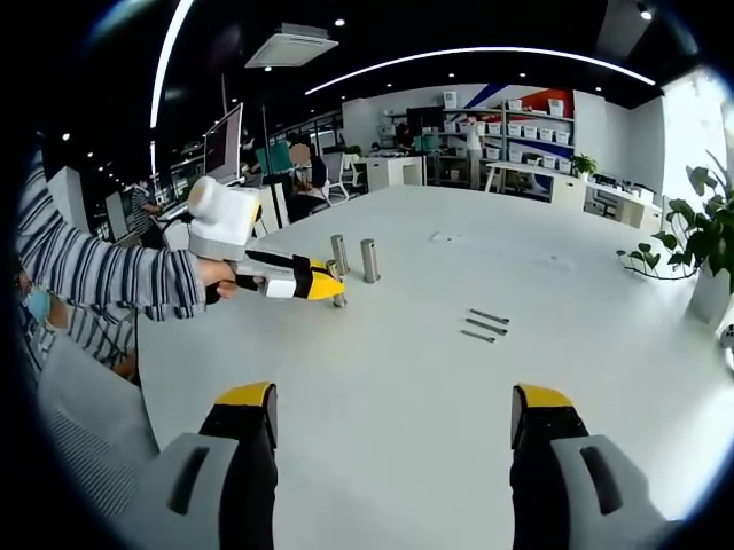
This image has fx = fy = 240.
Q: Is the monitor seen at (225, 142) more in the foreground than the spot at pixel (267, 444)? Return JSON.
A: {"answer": false}
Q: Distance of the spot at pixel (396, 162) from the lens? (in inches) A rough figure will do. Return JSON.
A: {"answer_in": 134}
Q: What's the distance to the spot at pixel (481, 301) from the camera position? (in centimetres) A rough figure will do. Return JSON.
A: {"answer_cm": 30}
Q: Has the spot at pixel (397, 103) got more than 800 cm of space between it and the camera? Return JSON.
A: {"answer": false}
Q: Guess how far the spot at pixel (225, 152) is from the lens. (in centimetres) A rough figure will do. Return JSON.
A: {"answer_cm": 58}
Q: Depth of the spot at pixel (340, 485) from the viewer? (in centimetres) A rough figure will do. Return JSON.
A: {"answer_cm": 13}
